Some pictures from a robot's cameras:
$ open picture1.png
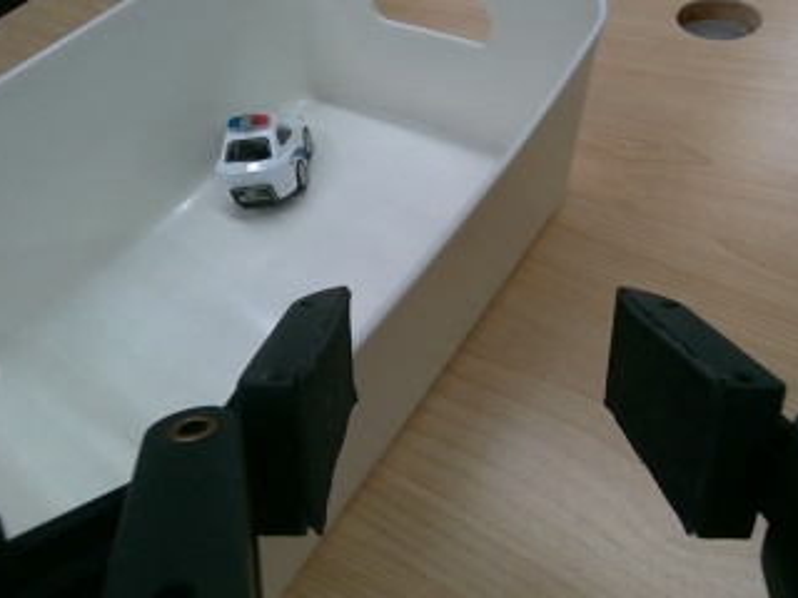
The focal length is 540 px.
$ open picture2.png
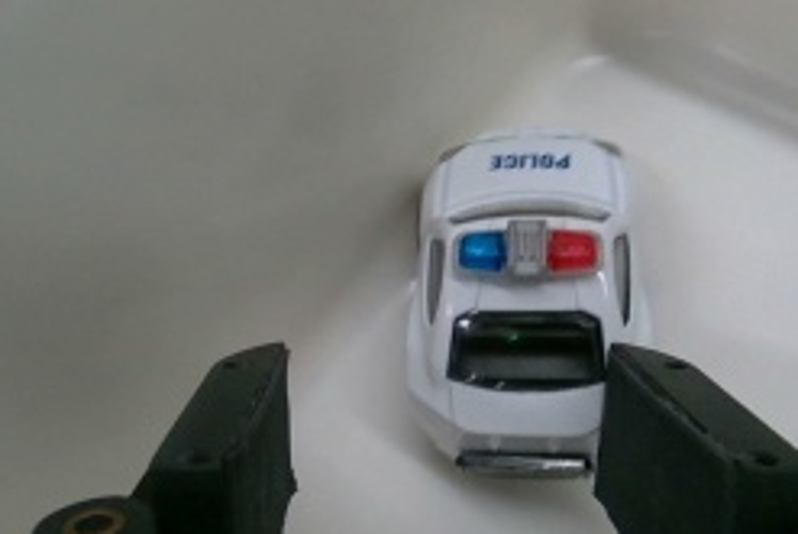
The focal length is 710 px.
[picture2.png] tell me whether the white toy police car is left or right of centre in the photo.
right
